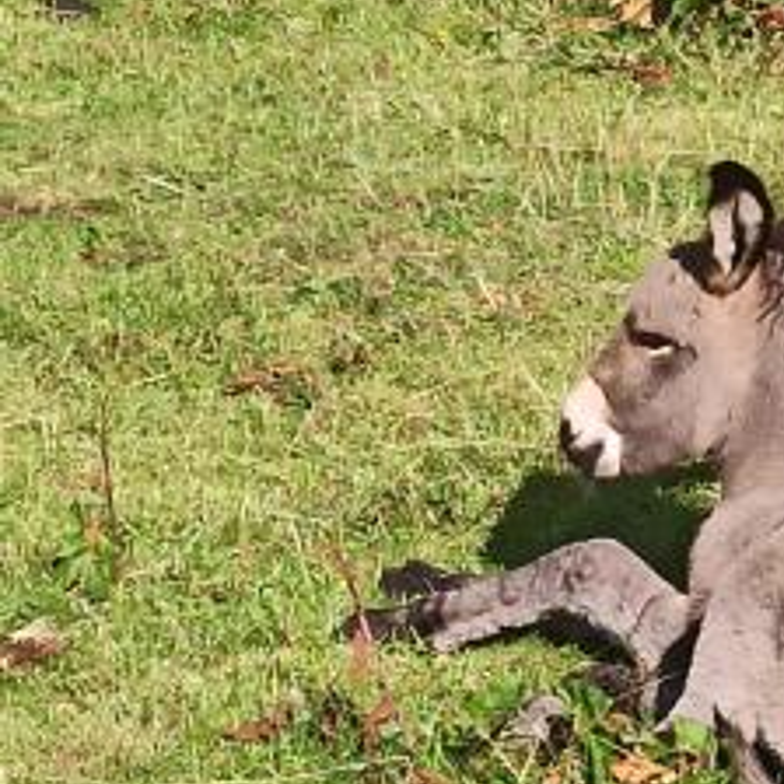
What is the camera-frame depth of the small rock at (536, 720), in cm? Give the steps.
Opposite edges: (501, 729), (570, 729)
Physical span across the line of sight ~ 14.5 cm
Apparent span = 570 - 501 = 69 px
Focal length ~ 6150 px
Distance from the camera = focal length * physical span / apparent span = 6150 * 14.5 / 69 = 1292.4 cm
